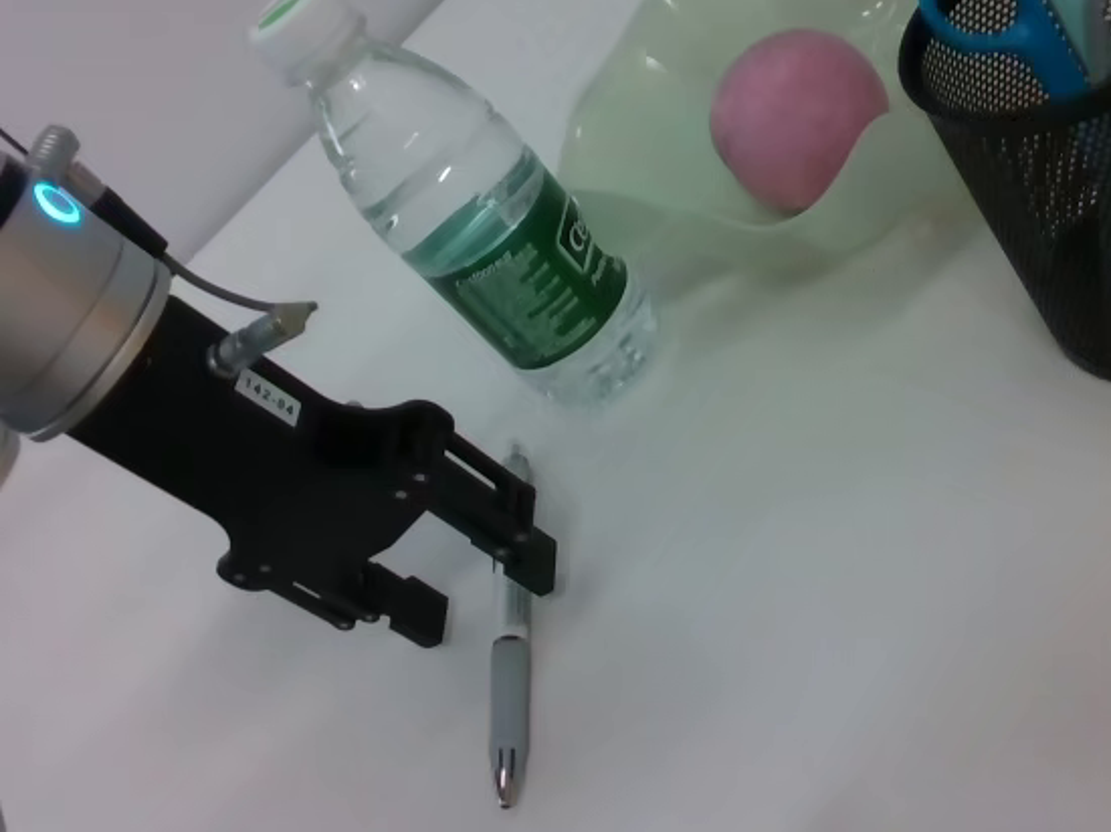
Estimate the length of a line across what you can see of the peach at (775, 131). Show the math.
Physical size ≈ 6.3 cm
Opposite edges: (737, 181), (845, 40)
Size in pixels = √((845 - 737)² + (181 - 40)²) = 178 px
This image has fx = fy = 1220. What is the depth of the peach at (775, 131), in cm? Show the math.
Distance = focal length × physical size / size in pixels = 1220 × 6.3 / 178 = 43.2 cm
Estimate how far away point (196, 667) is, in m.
0.505
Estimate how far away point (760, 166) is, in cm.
44.0
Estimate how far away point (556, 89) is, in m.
0.677
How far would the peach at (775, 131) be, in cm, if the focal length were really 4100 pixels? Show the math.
Distance = focal length × physical size / size in pixels = 4100 × 6.3 / 178 = 145.1 cm
